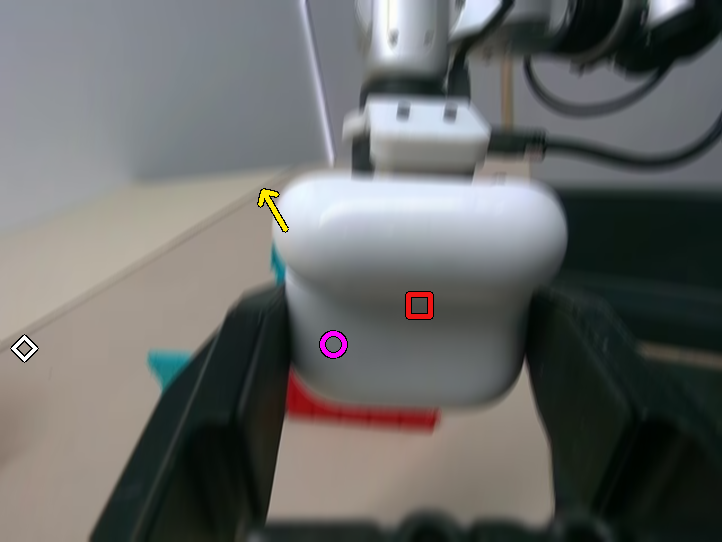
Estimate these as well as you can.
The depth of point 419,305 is 8.1cm.
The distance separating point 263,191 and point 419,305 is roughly 59.3cm.
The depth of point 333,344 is 8.5cm.
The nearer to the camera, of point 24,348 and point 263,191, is point 24,348.
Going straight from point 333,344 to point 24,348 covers 33.1cm.
